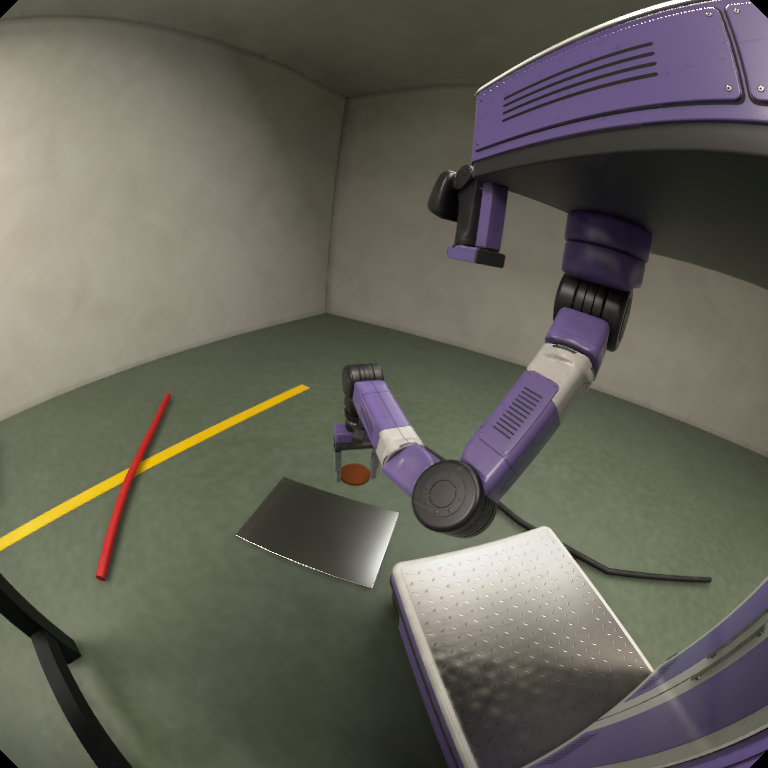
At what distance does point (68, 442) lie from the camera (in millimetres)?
1054

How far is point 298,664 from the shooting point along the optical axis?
55.7 centimetres

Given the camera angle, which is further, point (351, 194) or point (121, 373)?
point (351, 194)

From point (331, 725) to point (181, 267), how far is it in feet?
8.992

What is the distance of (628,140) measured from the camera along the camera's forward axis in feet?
0.450

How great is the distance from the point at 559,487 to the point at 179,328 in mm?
2786

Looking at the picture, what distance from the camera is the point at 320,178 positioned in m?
2.895

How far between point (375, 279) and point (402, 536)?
2824 mm

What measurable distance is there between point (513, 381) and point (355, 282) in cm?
203.4

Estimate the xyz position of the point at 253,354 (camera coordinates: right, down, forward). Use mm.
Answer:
(-1018, -230, 2345)

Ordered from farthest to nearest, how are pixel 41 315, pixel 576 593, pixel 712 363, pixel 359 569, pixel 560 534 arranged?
1. pixel 712 363
2. pixel 41 315
3. pixel 560 534
4. pixel 359 569
5. pixel 576 593

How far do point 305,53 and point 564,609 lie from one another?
147.63 inches

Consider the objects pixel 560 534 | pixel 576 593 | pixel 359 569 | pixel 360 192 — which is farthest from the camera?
pixel 360 192

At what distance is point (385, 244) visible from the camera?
310.2 centimetres

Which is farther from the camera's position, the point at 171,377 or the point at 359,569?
the point at 171,377

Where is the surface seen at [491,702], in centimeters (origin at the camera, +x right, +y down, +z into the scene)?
(20.9, 62.0, 37.4)

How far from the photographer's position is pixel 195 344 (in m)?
2.372

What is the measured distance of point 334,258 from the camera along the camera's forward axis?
11.403ft

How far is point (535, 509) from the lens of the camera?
1.148 meters

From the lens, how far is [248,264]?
101.71 inches

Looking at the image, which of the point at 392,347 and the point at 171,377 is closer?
the point at 171,377

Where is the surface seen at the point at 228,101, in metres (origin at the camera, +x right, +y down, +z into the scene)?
(-1.268, -2.305, 1.656)

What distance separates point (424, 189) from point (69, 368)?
3350mm
